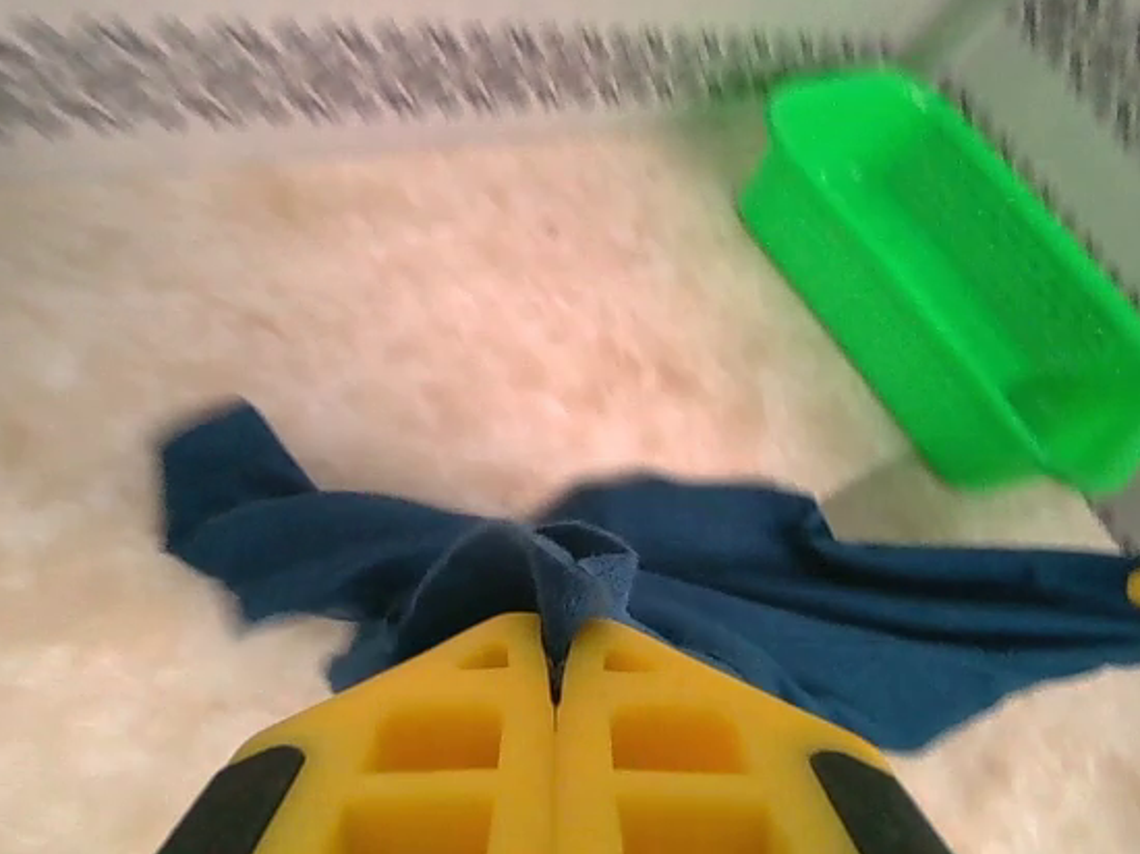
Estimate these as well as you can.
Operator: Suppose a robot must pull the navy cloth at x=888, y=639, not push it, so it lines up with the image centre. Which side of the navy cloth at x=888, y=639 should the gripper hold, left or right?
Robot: left
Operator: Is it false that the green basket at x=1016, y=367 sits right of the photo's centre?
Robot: no
